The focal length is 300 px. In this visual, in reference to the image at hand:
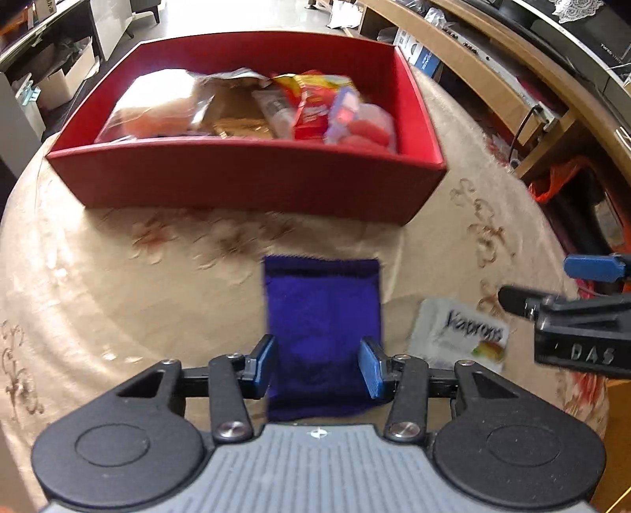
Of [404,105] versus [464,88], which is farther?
[464,88]

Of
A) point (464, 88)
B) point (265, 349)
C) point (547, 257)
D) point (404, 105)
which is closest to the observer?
point (265, 349)

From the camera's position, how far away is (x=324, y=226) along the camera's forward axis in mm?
205

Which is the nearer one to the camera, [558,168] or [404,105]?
[404,105]

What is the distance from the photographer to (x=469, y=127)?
27.9 cm

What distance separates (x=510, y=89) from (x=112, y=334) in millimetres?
557

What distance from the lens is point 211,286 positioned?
0.179 m

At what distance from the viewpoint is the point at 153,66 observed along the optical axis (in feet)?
0.708

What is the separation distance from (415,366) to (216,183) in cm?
15.3

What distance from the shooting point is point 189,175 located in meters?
0.162

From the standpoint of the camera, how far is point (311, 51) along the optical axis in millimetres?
227

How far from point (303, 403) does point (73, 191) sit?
0.229 meters

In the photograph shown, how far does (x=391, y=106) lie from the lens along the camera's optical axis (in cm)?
23.2

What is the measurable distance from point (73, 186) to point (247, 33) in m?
0.208

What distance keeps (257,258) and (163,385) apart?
123 millimetres

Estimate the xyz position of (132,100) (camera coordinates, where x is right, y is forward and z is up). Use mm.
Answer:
(-122, 139, 114)

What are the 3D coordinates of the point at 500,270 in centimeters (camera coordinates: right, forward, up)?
(15.3, 21.3, 0.3)

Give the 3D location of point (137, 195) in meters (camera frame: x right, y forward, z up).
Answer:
(-0.130, 0.177, 0.057)

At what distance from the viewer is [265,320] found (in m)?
0.175

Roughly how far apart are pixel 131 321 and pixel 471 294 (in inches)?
9.54

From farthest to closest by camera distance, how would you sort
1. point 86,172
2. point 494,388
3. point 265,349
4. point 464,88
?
1. point 464,88
2. point 86,172
3. point 265,349
4. point 494,388

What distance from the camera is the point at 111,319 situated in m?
0.160

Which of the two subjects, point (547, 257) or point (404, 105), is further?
point (547, 257)
